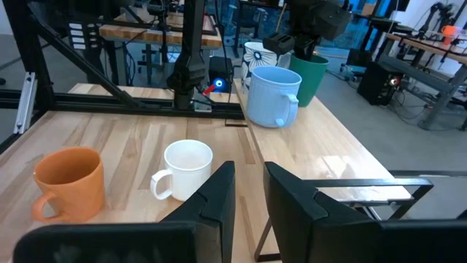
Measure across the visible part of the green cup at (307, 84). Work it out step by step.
Real size ≈ 9.8 cm
Edges: (307, 105), (308, 62)
Size in the image = √((308 - 307)² + (105 - 62)²) = 43 px
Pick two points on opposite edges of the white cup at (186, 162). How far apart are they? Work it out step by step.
Real size ≈ 11.0 cm
Edges: (171, 194), (198, 141)
Size in the image = √((198 - 171)² + (194 - 141)²) = 59 px
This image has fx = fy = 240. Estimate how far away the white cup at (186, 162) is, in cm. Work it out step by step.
Distance from the camera = focal length × real size / size in the image = 240 × 11.0 / 59 = 44.7 cm
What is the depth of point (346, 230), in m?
0.05
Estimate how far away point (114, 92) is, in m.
0.63
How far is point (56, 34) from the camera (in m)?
0.56
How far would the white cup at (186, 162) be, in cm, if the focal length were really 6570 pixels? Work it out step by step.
Distance from the camera = focal length × real size / size in the image = 6570 × 11.0 / 59 = 1224.9 cm
